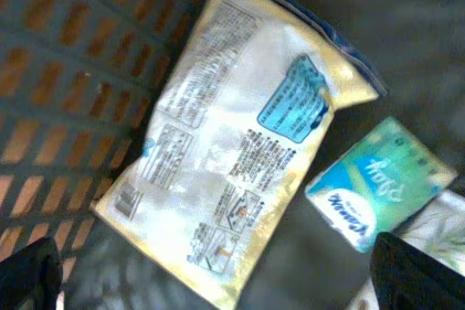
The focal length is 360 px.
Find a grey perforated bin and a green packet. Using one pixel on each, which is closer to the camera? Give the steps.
Grey perforated bin: at (30, 20), depth ≈ 17.7 cm
Green packet: at (378, 185), depth ≈ 22.6 cm
Depths: 17.7 < 22.6
Closer to the camera: grey perforated bin
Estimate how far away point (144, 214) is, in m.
0.257
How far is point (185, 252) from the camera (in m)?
0.258
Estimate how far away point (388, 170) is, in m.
0.225
